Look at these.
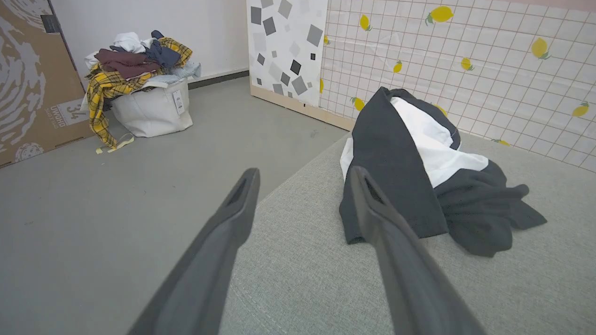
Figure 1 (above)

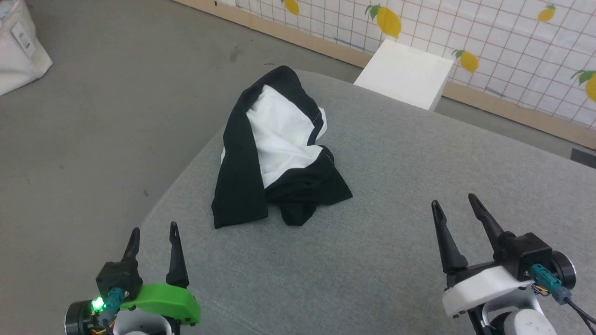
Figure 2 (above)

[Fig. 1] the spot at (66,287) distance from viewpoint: 59.2 cm.
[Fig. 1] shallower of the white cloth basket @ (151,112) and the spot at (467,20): The spot at (467,20).
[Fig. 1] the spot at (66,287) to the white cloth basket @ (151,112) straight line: 76.1 cm.
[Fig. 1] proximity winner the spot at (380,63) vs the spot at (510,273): The spot at (510,273).
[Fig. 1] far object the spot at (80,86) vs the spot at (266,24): The spot at (266,24).
